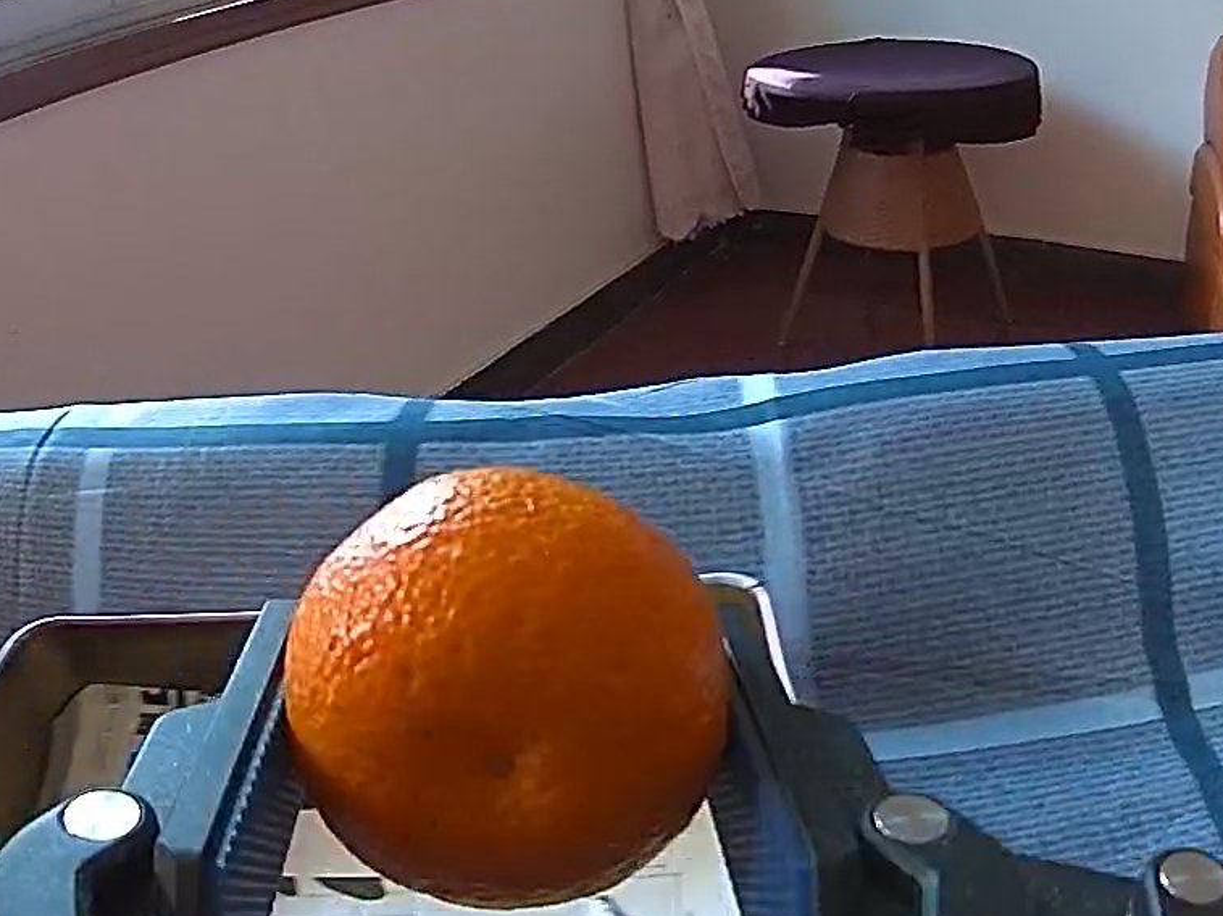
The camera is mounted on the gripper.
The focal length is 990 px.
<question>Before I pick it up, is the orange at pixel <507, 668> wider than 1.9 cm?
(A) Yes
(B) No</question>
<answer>(A)</answer>
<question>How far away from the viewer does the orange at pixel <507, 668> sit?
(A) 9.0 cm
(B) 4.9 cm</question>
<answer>(A)</answer>
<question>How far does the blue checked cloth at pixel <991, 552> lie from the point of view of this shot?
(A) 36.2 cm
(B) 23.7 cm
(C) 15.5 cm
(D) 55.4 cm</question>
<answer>(B)</answer>
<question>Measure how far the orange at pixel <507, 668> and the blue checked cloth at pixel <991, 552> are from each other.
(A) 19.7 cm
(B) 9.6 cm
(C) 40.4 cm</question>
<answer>(A)</answer>
